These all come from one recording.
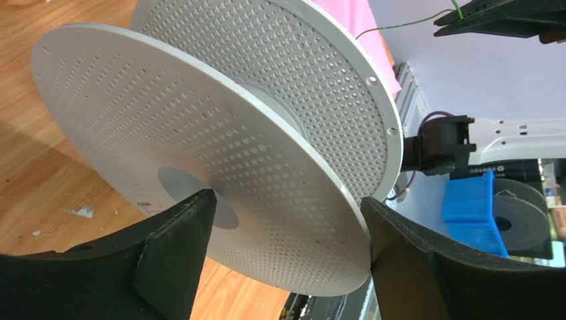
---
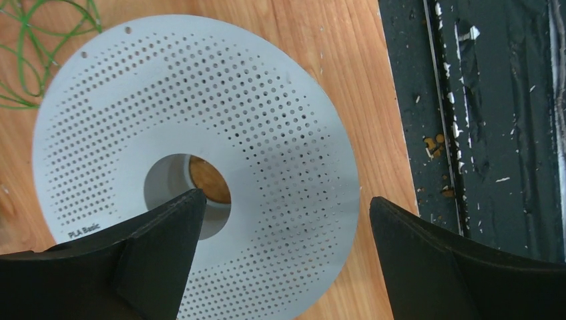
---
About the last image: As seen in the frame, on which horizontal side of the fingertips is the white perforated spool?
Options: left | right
left
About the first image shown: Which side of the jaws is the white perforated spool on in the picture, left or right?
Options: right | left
left
